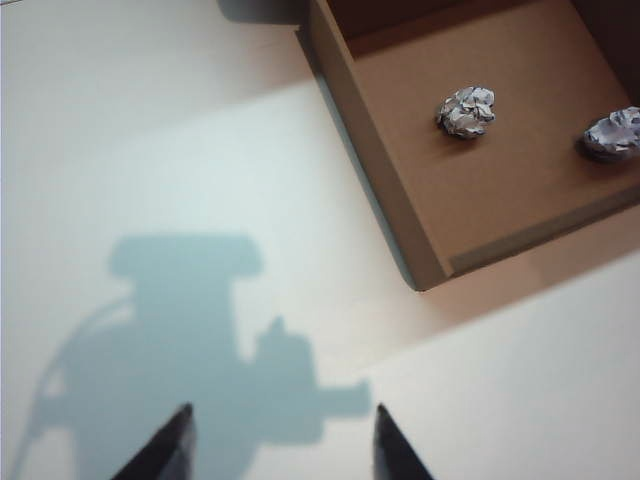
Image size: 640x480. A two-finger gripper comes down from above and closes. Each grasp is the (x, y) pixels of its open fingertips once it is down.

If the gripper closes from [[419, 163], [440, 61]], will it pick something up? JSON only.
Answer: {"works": false, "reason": "slips"}

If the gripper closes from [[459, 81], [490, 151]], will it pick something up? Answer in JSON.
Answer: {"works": true}

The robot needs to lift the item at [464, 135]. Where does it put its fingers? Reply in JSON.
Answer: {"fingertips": [[427, 95], [495, 141]]}

